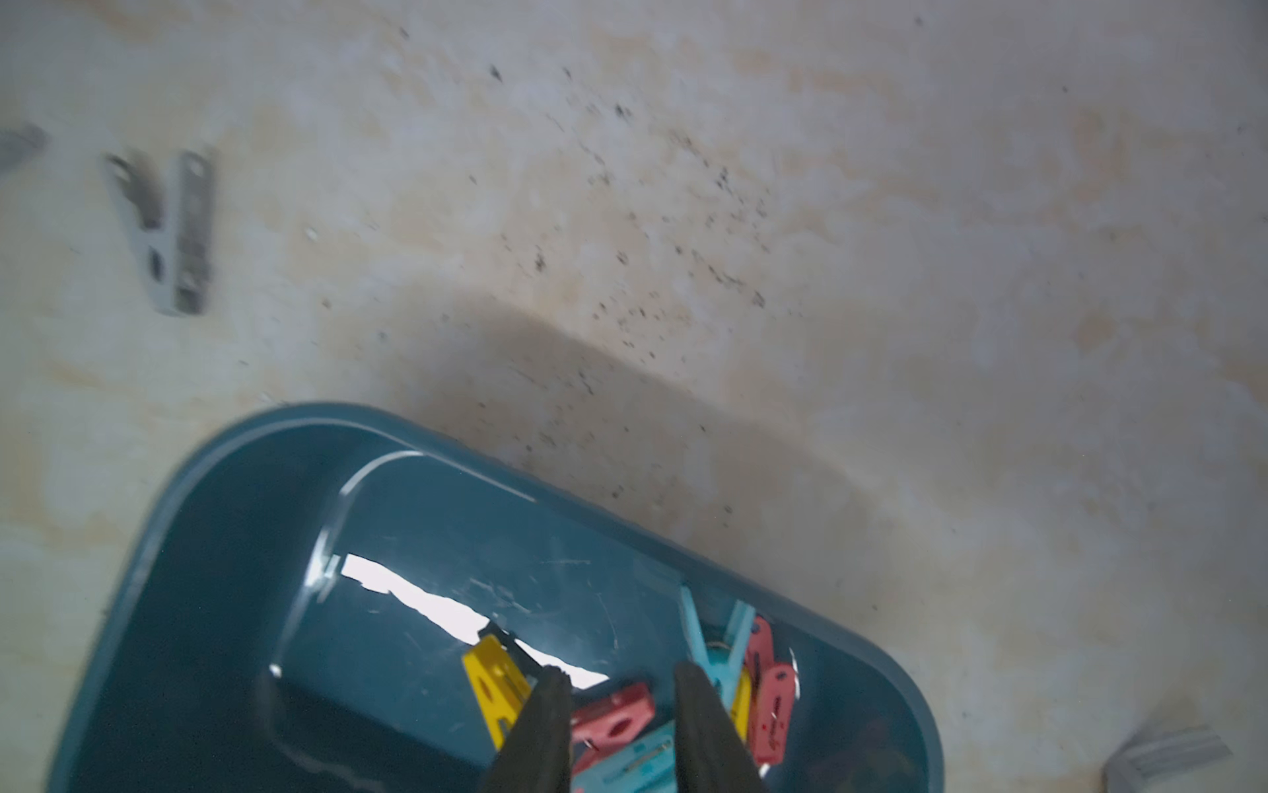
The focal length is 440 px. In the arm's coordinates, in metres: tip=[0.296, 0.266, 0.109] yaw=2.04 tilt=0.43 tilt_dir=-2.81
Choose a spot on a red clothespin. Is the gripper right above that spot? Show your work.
Red clothespin: at (609, 722)
Going straight down, the gripper lands at: (615, 536)
Offset right in the image ≈ -0.003 m
Offset up in the image ≈ -0.069 m
Image right, in the arm's axes = (cos(yaw), sin(yaw)) = (cos(2.04), sin(2.04)) = (-0.452, 0.892)
Image up, in the arm's axes = (-sin(yaw), cos(yaw)) = (-0.892, -0.452)
Move = offset right × image right + offset up × image up = -0.003 × (-0.452, 0.892) + (-0.069) × (-0.892, -0.452) = (0.063, 0.029) m
New position = tip + move = (0.296, 0.266) + (0.063, 0.029) = (0.359, 0.295) m
Distance to move = √(0.063² + 0.029²) = 0.069 m
Lined up (within 0.02 m)? 0.069 ≥ 0.02, so no
